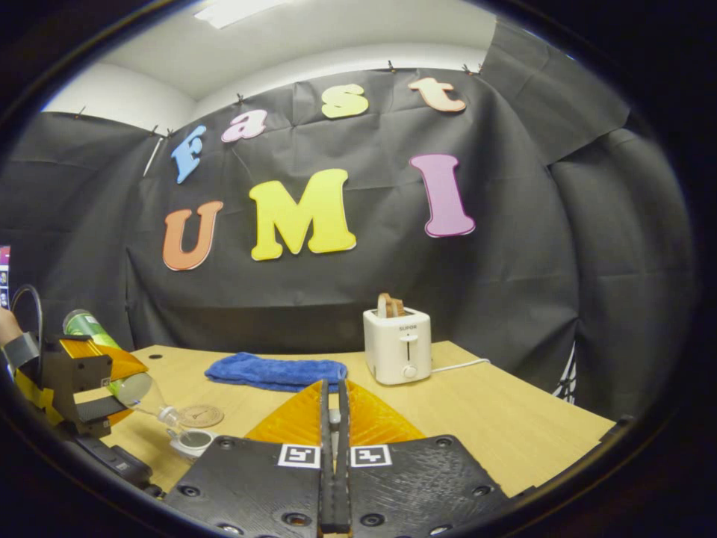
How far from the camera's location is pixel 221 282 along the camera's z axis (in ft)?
2.34

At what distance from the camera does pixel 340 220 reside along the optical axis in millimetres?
710

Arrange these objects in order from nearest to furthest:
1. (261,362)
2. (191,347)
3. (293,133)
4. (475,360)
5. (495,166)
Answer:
1. (475,360)
2. (261,362)
3. (495,166)
4. (191,347)
5. (293,133)

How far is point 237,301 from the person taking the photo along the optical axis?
701 millimetres

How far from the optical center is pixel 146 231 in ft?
2.49

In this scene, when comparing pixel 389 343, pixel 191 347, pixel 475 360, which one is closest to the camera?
pixel 389 343

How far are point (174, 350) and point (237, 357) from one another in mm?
374

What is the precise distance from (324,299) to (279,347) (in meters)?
0.23

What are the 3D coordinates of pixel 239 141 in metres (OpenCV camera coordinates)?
(-0.497, -0.634, 0.803)

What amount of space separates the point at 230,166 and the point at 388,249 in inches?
28.91

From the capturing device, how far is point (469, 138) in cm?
64.0

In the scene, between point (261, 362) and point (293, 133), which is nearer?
point (261, 362)

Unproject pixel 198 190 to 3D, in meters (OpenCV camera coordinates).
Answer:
(-0.656, -0.378, 0.785)

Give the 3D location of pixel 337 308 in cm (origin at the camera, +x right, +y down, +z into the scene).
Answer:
(-6.1, 12.9, 68.1)

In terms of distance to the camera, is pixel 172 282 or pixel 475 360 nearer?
pixel 475 360

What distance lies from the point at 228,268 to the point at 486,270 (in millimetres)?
811

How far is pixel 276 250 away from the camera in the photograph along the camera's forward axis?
72.2cm

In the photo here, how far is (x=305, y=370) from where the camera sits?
0.49 metres

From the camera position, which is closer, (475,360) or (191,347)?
(475,360)

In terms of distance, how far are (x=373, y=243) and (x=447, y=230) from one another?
0.22 metres

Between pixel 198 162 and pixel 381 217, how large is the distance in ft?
2.91

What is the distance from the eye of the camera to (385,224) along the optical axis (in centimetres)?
68.4

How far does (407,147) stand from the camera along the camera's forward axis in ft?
2.31
